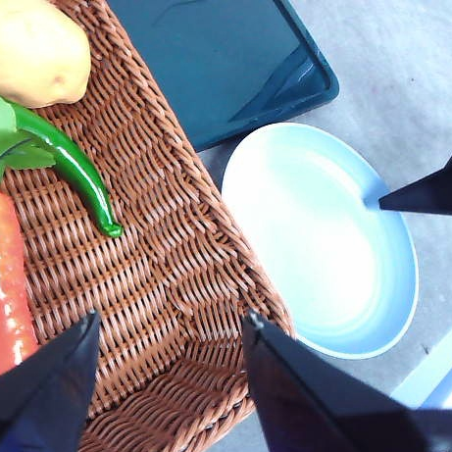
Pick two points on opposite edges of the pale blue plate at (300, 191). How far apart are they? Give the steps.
Real size ≈ 20.1 cm
Opposite edges: (268, 125), (389, 347)
Apparent size = √((389 - 268)² + (347 - 125)²) = 253 px
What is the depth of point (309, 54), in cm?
47.0
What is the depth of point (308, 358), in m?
0.085
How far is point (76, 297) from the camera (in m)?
0.265
